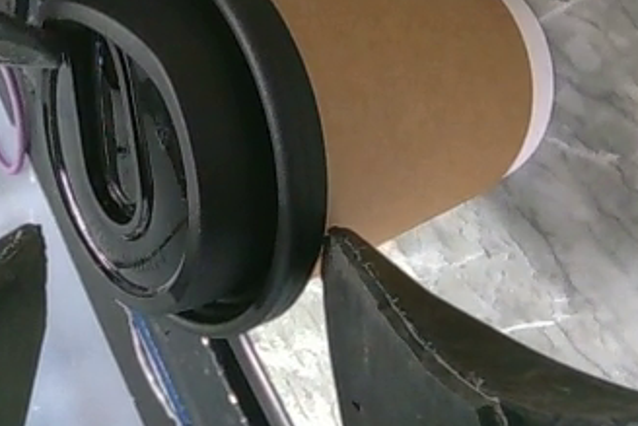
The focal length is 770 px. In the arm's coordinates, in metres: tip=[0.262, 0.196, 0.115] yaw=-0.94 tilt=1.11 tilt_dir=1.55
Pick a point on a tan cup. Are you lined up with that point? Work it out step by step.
Tan cup: at (426, 57)
Spot straight below the gripper: (183, 244)
Gap right in the picture: about 0.009 m
Gap up in the picture: about 0.032 m
Picture right, in the arm's axes = (cos(yaw), sin(yaw)) = (cos(-0.94), sin(-0.94)) = (0.590, -0.808)
Picture up, in the arm's axes = (-sin(yaw), cos(yaw)) = (0.808, 0.590)
Move = gap right * picture right + gap up * picture up = 0.009 * (0.590, -0.808) + 0.032 * (0.808, 0.590) = (0.031, 0.012) m
Target = tip + move = (0.262, 0.196) + (0.031, 0.012) = (0.293, 0.208) m
Length of the move = sqrt(0.031^2 + 0.012^2) = 0.033 m
Lined up (within 0.02 m)? 0.033 >= 0.02, so no
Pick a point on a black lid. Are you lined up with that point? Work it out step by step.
Black lid: at (181, 109)
Spot straight below the gripper: (183, 244)
Gap right in the picture: about 0.010 m
Gap up in the picture: about 0.030 m
Picture right, in the arm's axes = (cos(yaw), sin(yaw)) = (cos(-0.94), sin(-0.94)) = (0.590, -0.808)
Picture up, in the arm's axes = (-sin(yaw), cos(yaw)) = (0.808, 0.590)
Move = gap right * picture right + gap up * picture up = 0.010 * (0.590, -0.808) + 0.030 * (0.808, 0.590) = (0.030, 0.010) m
Target = tip + move = (0.262, 0.196) + (0.030, 0.010) = (0.292, 0.206) m
Length of the move = sqrt(0.030^2 + 0.010^2) = 0.032 m
Lined up (within 0.02 m)? 0.032 >= 0.02, so no
